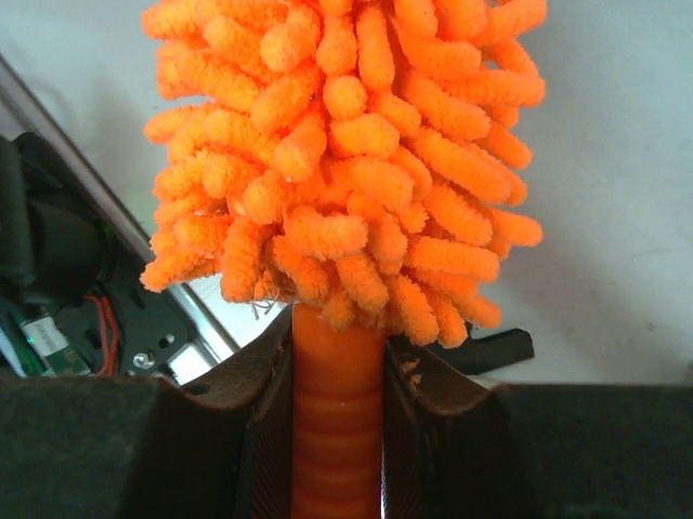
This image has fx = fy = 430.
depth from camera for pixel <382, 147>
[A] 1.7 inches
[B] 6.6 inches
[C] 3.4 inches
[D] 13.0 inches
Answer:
C
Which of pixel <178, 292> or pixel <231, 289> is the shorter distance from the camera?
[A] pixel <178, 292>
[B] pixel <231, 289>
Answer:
B
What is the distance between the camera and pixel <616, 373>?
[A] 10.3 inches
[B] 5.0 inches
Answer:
A
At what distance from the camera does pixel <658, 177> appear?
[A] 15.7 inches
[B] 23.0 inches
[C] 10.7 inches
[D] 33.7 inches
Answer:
C
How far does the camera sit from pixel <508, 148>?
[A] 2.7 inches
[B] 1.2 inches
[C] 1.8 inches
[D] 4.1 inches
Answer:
D
